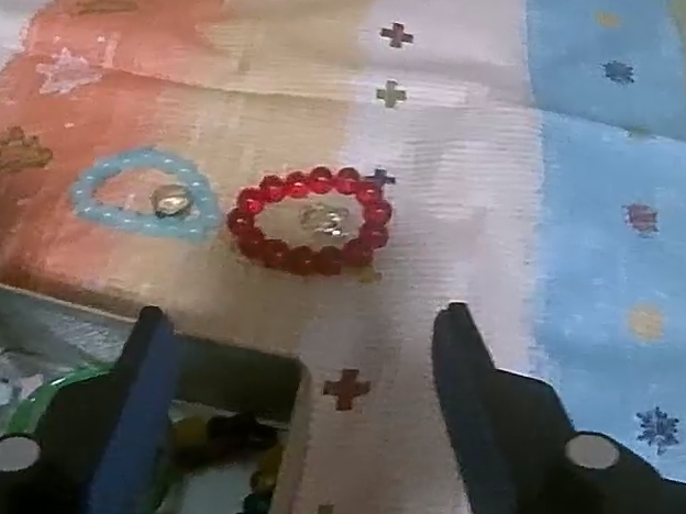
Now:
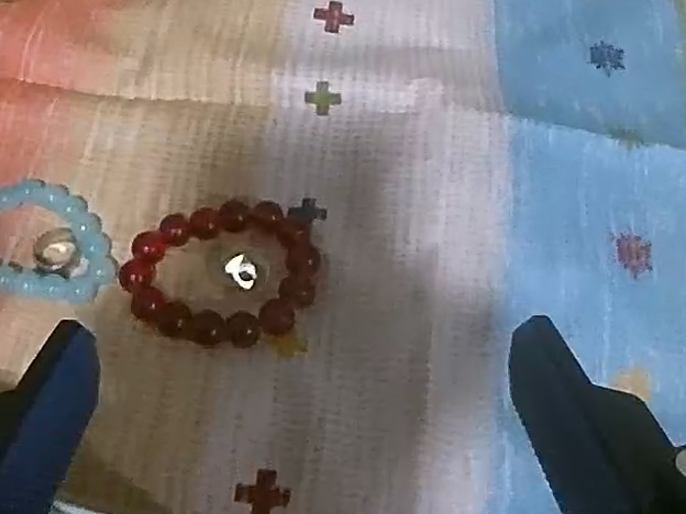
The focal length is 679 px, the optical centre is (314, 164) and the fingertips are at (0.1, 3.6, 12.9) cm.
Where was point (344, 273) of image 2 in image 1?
[411, 223]
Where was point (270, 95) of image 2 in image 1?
[349, 91]
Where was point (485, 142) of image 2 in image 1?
[522, 130]
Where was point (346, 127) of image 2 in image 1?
[410, 117]
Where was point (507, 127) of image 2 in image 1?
[540, 120]
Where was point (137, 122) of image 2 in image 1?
[239, 108]
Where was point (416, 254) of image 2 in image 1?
[469, 212]
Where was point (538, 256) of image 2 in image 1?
[566, 218]
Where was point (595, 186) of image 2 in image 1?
[612, 167]
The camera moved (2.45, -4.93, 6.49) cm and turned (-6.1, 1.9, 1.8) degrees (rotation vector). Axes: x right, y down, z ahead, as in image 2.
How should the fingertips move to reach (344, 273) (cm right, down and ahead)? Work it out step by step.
In image 1: (411, 223)
Lens distortion: small
Corrected for the turn = (411, 223) rotated by (6.1, -1.9, -1.8) degrees = (388, 148)
Shift in y = 148 - 273 = -125 px
Pixels from centre = 148 - 164 = -16 px
Depth = (focal length × move down - pixels from centre × move ahead) / shift = (679 × (-4.93) - (-16) × 6.49) / (-125) = (-3347.47 - (-103.84)) / (-125) = -3243.63 / (-125) = 25.9 cm
Right of the camera = (x - centre x) × depth / focal length = (344 - 314) × 25.9 / 679 = 1.1 cm
Down from the camera = (y - centre y) × depth / focal length = (273 - 164) × 25.9 / 679 = 4.2 cm
From the fingertips = (right, down, depth) - fingertips = (1.1, 4.2, 25.9) - (0.1, 3.6, 12.9) = (1.0, 0.6, 13.0) cm
Between the fingers? no
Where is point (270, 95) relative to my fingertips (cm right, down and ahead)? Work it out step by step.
In image 1: (349, 91)
Lens distortion: small
Corrected for the turn = (349, 91) rotated by (6.1, -1.9, -1.8) degrees = (323, 16)
Shift in y = 16 - 95 = -79 px
Pixels from centre = 16 - 164 = -148 px
Depth = (focal length × move down - pixels from centre × move ahead) / shift = (679 × (-4.93) - (-148) × 6.49) / (-79) = (-3347.47 - (-960.52)) / (-79) = -2386.95 / (-79) = 30.2 cm
Right of the camera = (x - centre x) × depth / focal length = (270 - 314) × 30.2 / 679 = -2.0 cm
Down from the camera = (y - centre y) × depth / focal length = (95 - 164) × 30.2 / 679 = -3.1 cm
From the fingertips = (right, down, depth) - fingertips = (-2.0, -3.1, 30.2) - (0.1, 3.6, 12.9) = (-2.1, -6.7, 17.3) cm
Between the fingers? no
